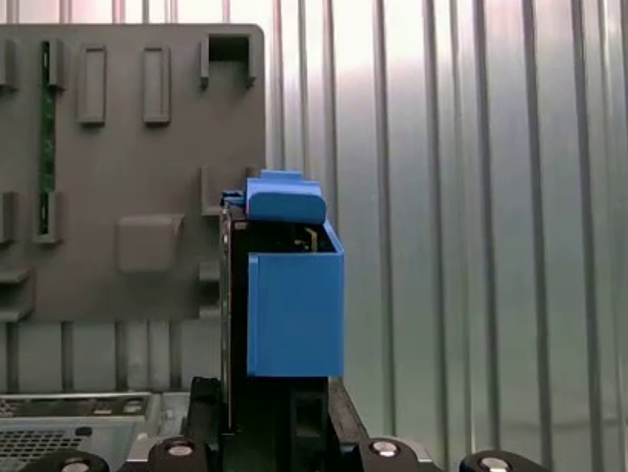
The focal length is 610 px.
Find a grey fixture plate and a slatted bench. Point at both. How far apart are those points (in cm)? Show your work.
Grey fixture plate: at (128, 171), depth ~ 44.2 cm
Slatted bench: at (510, 234), depth ~ 46.1 cm
Gap across the image ~ 29.2 cm
Depth gap = 46.1 - 44.2 = 1.9 cm
Total distance = sqrt(gap across the image**2 + depth gap**2) = sqrt(29.2**2 + 1.9**2) = 29.3 cm
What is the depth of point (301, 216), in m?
0.131
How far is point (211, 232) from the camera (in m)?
0.444
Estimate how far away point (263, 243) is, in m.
0.129
